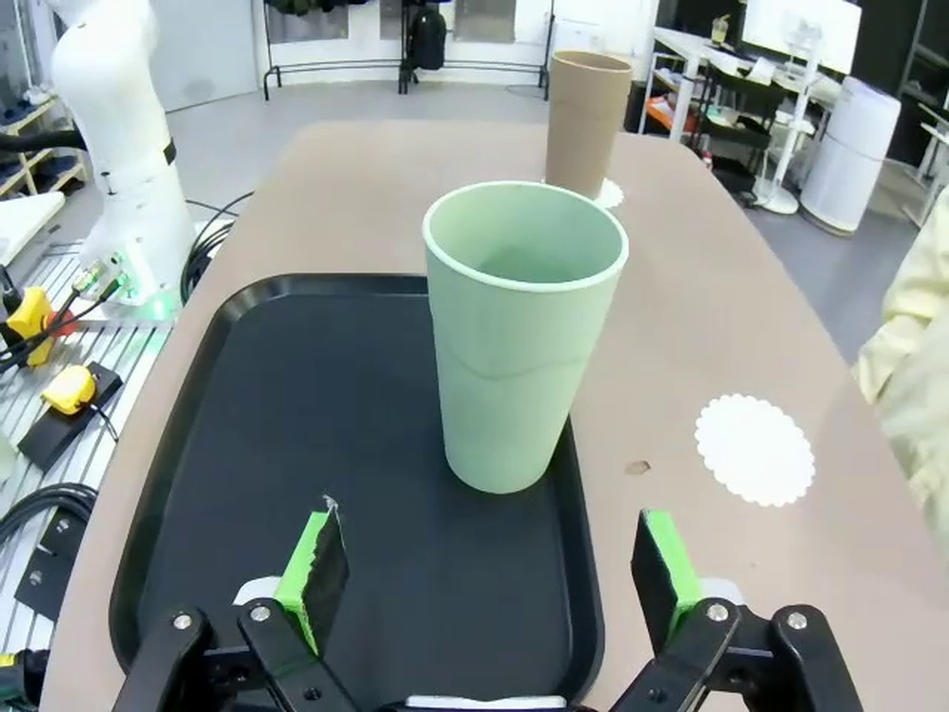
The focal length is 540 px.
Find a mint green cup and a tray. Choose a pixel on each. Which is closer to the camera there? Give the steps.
Mint green cup: at (522, 335), depth ≈ 20.8 cm
Tray: at (223, 445), depth ≈ 32.1 cm
Depths: 20.8 < 32.1
Answer: mint green cup
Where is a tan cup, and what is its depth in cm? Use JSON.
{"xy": [584, 120], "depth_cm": 49.8}
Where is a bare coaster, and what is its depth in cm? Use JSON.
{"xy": [756, 448], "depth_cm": 34.6}
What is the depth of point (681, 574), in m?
0.110
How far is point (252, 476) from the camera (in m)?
0.307
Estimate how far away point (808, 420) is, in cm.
36.6
